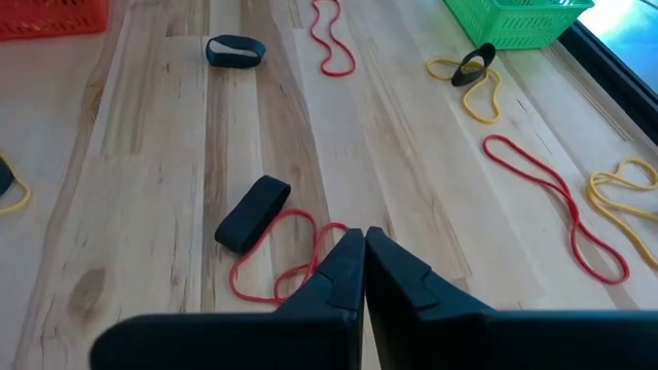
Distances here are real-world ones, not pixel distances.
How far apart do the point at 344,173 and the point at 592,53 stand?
0.323 metres

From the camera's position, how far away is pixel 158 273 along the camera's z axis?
0.680ft

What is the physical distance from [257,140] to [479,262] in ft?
0.632

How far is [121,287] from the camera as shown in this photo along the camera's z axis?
201 millimetres

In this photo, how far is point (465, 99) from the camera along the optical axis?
0.322 meters

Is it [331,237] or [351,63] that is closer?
[331,237]

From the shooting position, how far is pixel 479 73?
13.17 inches

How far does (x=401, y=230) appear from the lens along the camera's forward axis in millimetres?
239

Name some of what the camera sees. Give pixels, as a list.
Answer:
- black band [251, 214]
- red band [272, 261]

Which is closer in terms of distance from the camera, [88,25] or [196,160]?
[196,160]

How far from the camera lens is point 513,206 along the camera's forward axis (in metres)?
0.259

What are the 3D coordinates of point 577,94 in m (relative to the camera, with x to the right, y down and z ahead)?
(0.253, -0.095, 0.345)

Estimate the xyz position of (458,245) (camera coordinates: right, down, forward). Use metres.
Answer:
(0.087, 0.043, 0.237)

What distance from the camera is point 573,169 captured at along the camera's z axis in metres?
0.286

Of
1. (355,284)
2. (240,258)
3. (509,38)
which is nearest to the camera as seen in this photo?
(355,284)

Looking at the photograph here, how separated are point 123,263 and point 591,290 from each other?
1.019ft

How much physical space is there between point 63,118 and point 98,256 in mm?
136

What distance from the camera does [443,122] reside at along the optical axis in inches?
11.98
